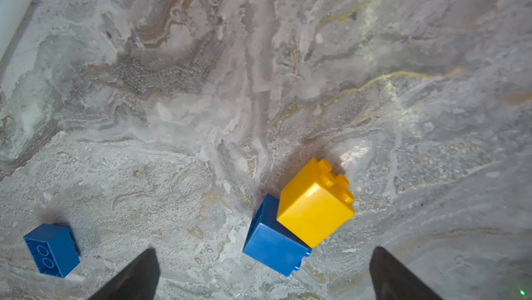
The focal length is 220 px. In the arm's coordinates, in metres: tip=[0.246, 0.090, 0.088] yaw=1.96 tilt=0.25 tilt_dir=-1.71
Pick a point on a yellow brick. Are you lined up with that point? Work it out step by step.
Yellow brick: at (314, 203)
Going straight down, the gripper lands at: (281, 171)
Gap right in the picture ≈ 0.023 m
Gap up in the picture ≈ -0.001 m
Picture right, in the arm's axes = (cos(yaw), sin(yaw)) = (cos(1.96), sin(1.96)) = (-0.379, 0.925)
Picture up, in the arm's axes = (-sin(yaw), cos(yaw)) = (-0.925, -0.379)
Move = gap right × picture right + gap up × picture up = 0.023 × (-0.379, 0.925) + (-0.001) × (-0.925, -0.379) = (-0.008, 0.022) m
Target = tip + move = (0.246, 0.090) + (-0.008, 0.022) = (0.238, 0.112) m
Distance to move = √((-0.008)² + 0.022²) = 0.023 m
Lined up (within 0.02 m)? 0.023 ≥ 0.02, so no
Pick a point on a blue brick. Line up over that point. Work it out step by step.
Blue brick: at (272, 238)
Going straight down, the gripper lands at: (281, 171)
Gap right in the picture ≈ -0.002 m
Gap up in the picture ≈ -0.032 m
Picture right, in the arm's axes = (cos(yaw), sin(yaw)) = (cos(1.96), sin(1.96)) = (-0.379, 0.925)
Picture up, in the arm's axes = (-sin(yaw), cos(yaw)) = (-0.925, -0.379)
Move = gap right × picture right + gap up × picture up = -0.002 × (-0.379, 0.925) + (-0.032) × (-0.925, -0.379) = (0.030, 0.010) m
Target = tip + move = (0.246, 0.090) + (0.030, 0.010) = (0.276, 0.100) m
Distance to move = √(0.030² + 0.010²) = 0.032 m
Lined up before the move (within 0.02 m)? 0.032 ≥ 0.02, so no
